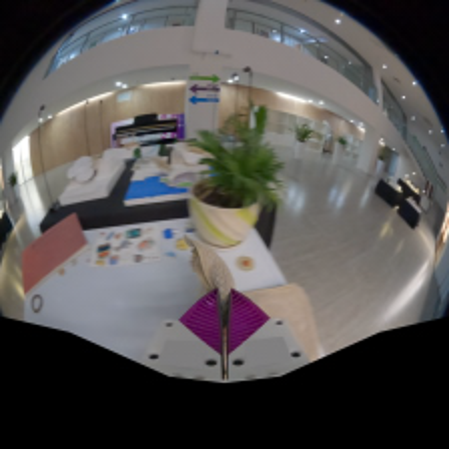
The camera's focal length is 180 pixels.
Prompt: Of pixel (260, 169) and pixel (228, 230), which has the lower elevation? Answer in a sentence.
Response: It's pixel (228, 230).

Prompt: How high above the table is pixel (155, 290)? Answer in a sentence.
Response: Its height is 0 mm.

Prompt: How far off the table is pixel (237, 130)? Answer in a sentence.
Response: Its height is 292 mm.

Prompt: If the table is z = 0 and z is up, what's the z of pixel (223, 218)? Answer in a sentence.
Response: It's 128 mm up.

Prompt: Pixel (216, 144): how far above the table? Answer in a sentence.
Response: Its height is 263 mm.

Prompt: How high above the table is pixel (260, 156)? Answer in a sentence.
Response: Its height is 251 mm.

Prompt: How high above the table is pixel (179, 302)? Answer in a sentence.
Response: Its height is 0 mm.

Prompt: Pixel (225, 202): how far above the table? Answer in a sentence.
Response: It's 120 mm up.

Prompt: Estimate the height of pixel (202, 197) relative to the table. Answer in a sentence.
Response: It's 129 mm up.

